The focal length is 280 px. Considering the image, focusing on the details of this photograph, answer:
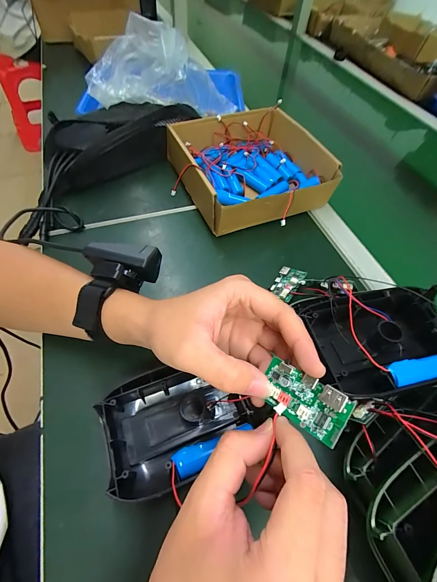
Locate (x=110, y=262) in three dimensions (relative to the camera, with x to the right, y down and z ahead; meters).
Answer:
(-0.101, -0.027, 0.259)

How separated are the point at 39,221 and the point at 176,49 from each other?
35.7cm

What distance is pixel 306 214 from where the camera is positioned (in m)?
0.45

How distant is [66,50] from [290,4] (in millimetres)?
889

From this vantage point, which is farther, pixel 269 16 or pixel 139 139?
pixel 269 16

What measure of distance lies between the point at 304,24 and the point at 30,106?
5.106 feet

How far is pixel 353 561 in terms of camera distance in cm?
22.1

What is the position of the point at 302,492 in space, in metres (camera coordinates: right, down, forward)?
(0.038, 0.091, 0.126)

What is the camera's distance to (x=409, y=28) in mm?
939

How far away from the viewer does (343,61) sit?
0.87m

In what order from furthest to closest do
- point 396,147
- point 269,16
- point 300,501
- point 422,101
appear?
point 269,16, point 396,147, point 422,101, point 300,501

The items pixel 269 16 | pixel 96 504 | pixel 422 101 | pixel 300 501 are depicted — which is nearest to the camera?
pixel 300 501

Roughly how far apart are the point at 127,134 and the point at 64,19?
61.4 centimetres

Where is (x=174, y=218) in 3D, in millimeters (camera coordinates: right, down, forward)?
(-69, -114, 436)

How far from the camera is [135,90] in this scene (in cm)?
47.3

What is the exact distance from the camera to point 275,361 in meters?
0.19

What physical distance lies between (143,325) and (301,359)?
120mm

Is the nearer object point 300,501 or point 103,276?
point 300,501

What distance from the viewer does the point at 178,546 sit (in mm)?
139

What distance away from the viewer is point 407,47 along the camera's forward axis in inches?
38.29

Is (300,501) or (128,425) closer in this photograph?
(300,501)

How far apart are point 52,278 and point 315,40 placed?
1.18 m

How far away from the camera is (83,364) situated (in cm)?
29.6
